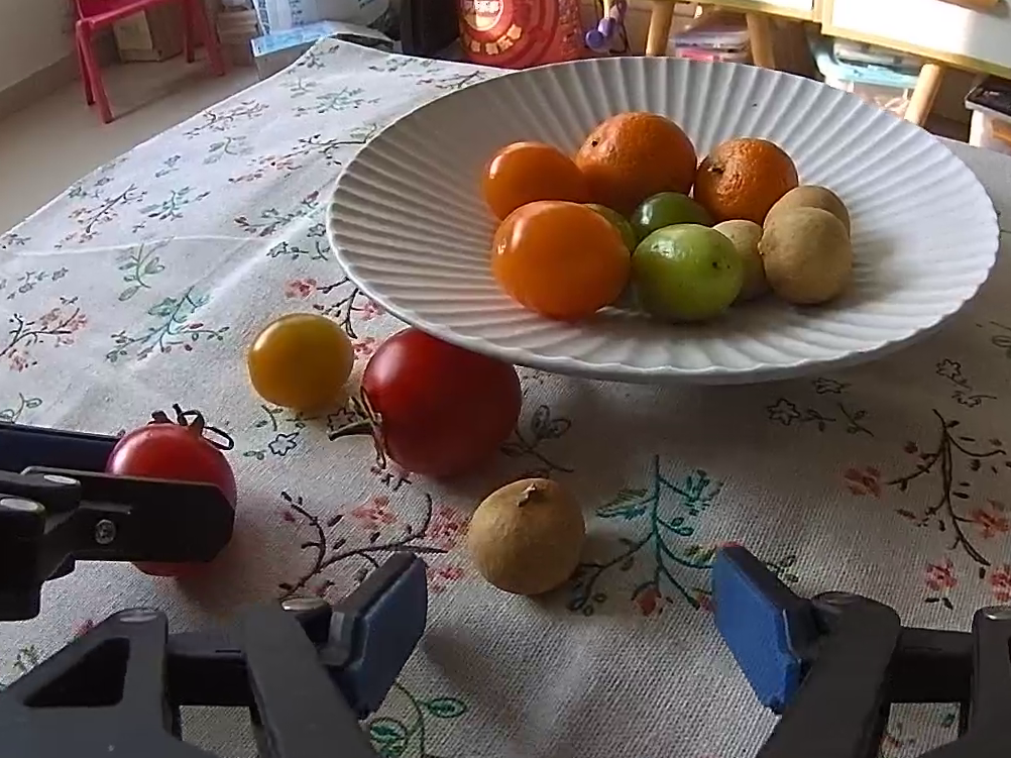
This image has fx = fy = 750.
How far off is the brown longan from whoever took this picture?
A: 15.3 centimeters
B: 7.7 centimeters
A
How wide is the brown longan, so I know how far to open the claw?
2.4 centimeters.
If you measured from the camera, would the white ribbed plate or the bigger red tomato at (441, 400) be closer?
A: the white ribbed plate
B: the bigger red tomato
B
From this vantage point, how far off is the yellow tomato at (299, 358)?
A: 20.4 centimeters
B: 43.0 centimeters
A
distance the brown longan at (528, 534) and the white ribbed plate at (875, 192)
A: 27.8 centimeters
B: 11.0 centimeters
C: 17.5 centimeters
C
